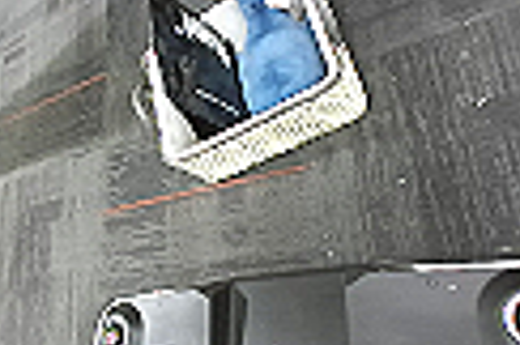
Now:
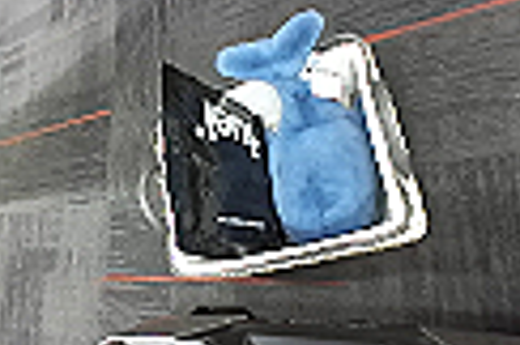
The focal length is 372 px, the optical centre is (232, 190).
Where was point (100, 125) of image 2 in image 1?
[95, 88]
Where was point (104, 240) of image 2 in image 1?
[104, 180]
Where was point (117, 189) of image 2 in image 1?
[113, 135]
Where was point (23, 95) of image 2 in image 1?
[24, 77]
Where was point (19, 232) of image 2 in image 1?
[25, 192]
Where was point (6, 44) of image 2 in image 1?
[7, 38]
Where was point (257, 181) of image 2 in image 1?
[229, 86]
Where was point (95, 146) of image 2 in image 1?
[93, 105]
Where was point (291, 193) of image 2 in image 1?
[255, 80]
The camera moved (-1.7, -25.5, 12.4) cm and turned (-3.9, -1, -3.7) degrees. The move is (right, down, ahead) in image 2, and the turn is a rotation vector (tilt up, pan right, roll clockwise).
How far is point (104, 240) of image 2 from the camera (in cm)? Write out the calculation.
Match in image 1: (104, 180)
Lens distortion: small
Without the rotation = (104, 180) rotated by (3.9, 1, 3.7) degrees = (112, 147)
Shift in y = 147 − 240 = -93 px
Pixels from centre = 147 − 190 = -43 px
Depth = (focal length × move down − pixels from centre × move ahead) / shift = (372 × (-25.5) − (-43) × 12.4) / (-93) = (-9486 − (-533.2)) / (-93) = -8952.8 / (-93) = 96.3 cm
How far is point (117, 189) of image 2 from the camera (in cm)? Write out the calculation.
Match in image 1: (113, 135)
Lens distortion: small
Without the rotation = (113, 135) rotated by (3.9, 1, 3.7) degrees = (123, 102)
Shift in y = 102 − 189 = -87 px
Pixels from centre = 102 − 190 = -88 px
Depth = (focal length × move down − pixels from centre × move ahead) / shift = (372 × (-25.5) − (-88) × 12.4) / (-87) = (-9486 − (-1091.2)) / (-87) = -8394.8 / (-87) = 96.5 cm
